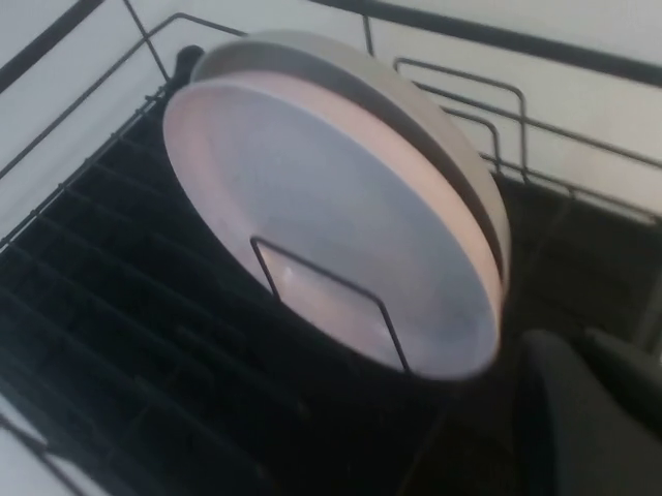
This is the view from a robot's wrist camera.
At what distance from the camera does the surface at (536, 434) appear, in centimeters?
10.1 cm
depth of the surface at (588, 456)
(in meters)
0.068 m
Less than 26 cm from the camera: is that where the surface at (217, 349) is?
no
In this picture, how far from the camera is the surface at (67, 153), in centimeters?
52.2 cm
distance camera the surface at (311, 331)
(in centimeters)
38.7 cm
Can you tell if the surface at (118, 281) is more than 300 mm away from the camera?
yes
